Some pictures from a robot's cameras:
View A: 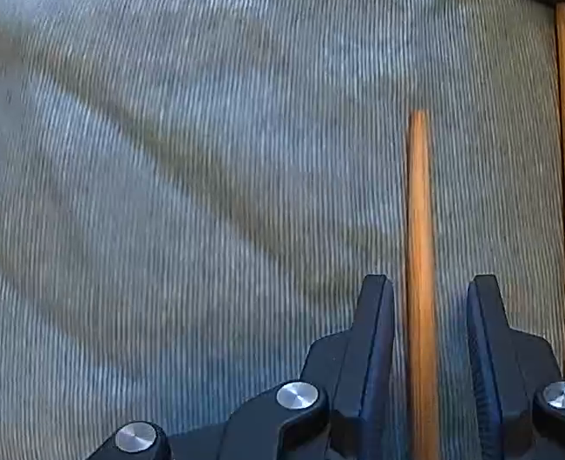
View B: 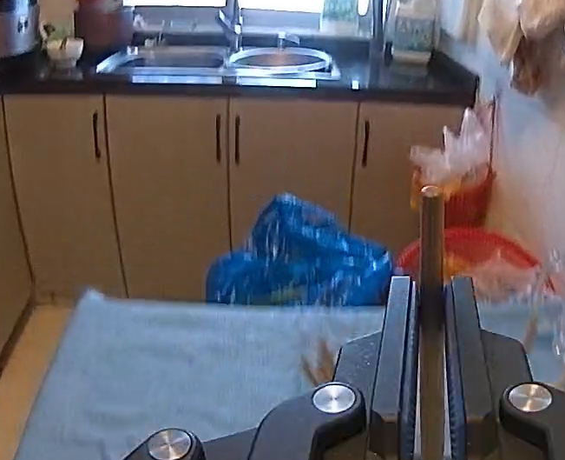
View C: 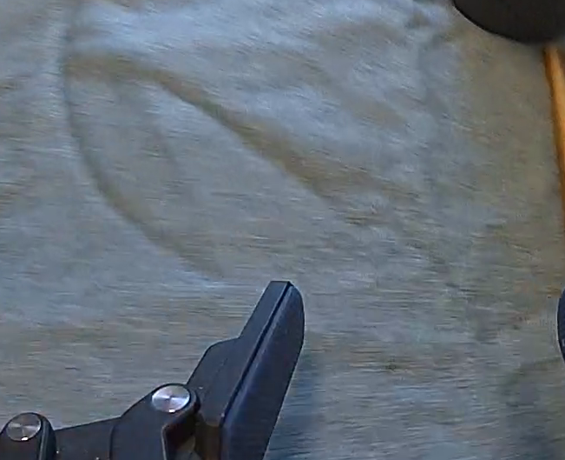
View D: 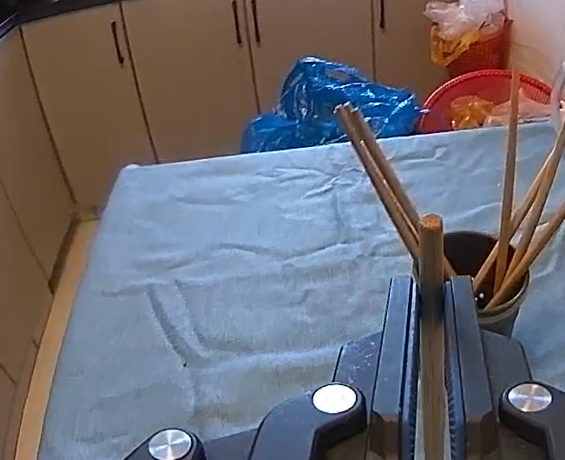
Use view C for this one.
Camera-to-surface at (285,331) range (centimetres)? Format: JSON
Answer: {"value_cm": 11.9}
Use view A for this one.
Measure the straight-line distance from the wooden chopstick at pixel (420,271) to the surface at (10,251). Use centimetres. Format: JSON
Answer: {"value_cm": 10.7}
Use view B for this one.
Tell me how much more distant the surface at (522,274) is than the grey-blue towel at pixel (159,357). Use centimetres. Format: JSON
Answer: {"value_cm": 38.3}
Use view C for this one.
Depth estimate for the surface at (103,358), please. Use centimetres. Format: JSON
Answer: {"value_cm": 15.7}
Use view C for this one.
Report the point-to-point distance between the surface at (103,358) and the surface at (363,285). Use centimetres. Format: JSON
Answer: {"value_cm": 8.7}
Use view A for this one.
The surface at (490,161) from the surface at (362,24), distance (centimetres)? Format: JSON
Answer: {"value_cm": 5.6}
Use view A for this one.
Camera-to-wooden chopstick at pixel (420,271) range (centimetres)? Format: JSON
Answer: {"value_cm": 13.2}
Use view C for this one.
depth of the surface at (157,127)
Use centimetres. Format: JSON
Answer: {"value_cm": 19.4}
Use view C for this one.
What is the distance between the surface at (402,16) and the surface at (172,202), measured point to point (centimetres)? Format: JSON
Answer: {"value_cm": 13.3}
